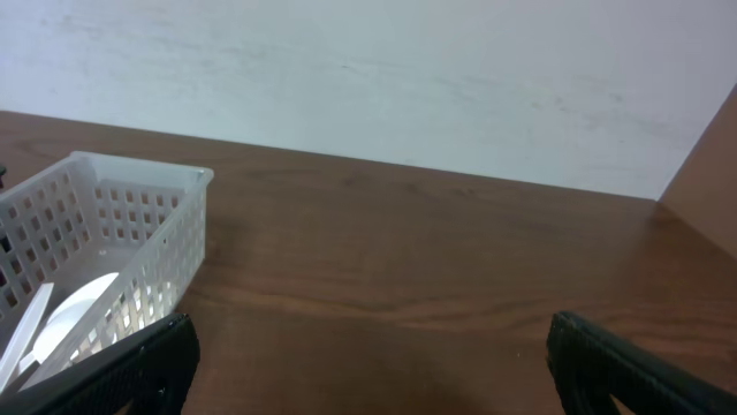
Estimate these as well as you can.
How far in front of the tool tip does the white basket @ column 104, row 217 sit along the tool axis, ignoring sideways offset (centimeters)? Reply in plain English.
The axial distance from the jaws to the white basket is 23.3 centimetres.
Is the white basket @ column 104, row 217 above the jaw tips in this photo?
Yes.
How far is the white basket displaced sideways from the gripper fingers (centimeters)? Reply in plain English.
To be in line with the white basket, the fingertips should slide 24.2 centimetres left.
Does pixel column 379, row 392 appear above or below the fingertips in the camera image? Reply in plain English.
Pixel column 379, row 392 appears below the fingertips in the camera image.
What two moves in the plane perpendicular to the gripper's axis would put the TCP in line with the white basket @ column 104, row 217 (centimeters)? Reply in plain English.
The in-plane displacement from the gripper axis to the white basket @ column 104, row 217 amounts to 24.2 centimetres left and 8.1 centimetres down.
